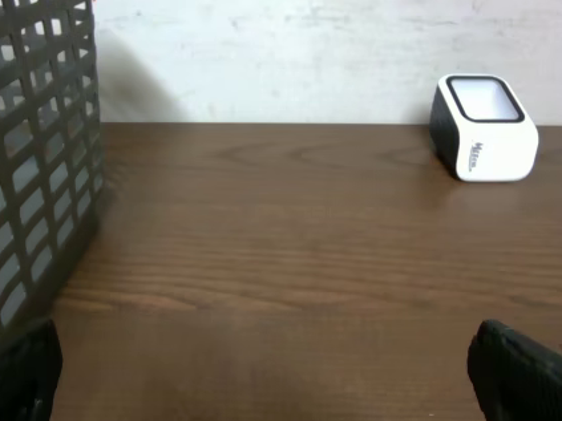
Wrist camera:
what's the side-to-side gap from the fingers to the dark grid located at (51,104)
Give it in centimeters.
Left by 13.6 centimeters.
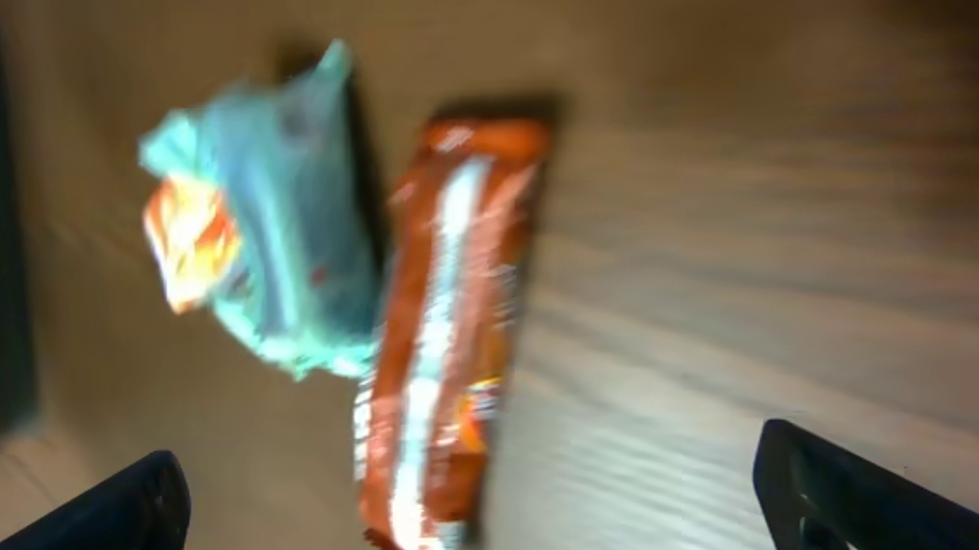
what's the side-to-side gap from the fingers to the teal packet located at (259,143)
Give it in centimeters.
Left by 6.9 centimeters.
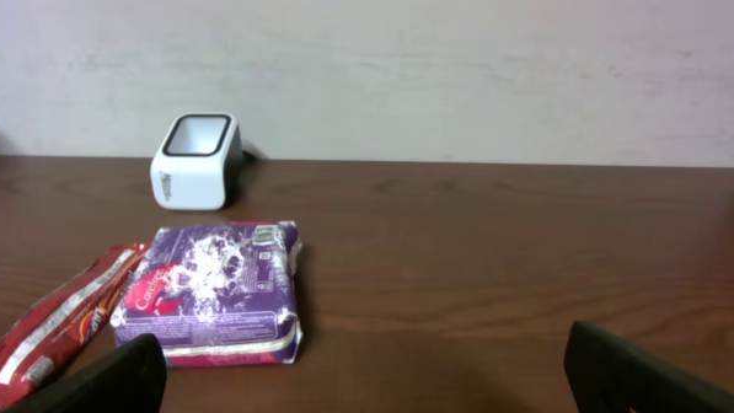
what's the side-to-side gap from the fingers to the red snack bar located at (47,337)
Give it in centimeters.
Left by 22.3 centimeters.
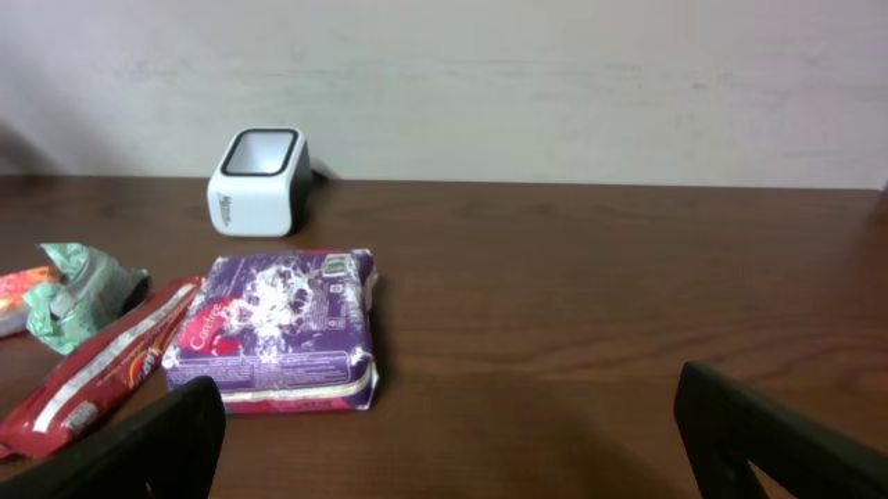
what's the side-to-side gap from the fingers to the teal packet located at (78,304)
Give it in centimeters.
Left by 26.3 centimeters.
